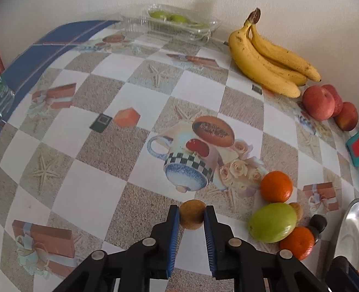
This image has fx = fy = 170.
Pixel (293, 219) vs pixel (280, 54), which is nearer the lens?
Answer:
pixel (293, 219)
The small round brown fruit at pixel (192, 214) vs pixel (110, 43), which is nearer the lens?
Answer:
the small round brown fruit at pixel (192, 214)
Pixel (254, 168) vs pixel (311, 116), which is nearer the lens?
Answer:
pixel (254, 168)
Pixel (293, 116) vs pixel (247, 239), which is nearer the lens?
Answer:
pixel (247, 239)
How far is the small round brown fruit at pixel (192, 214) to pixel (293, 116)? I need it in centimetres. Round it.
Answer:
25 centimetres
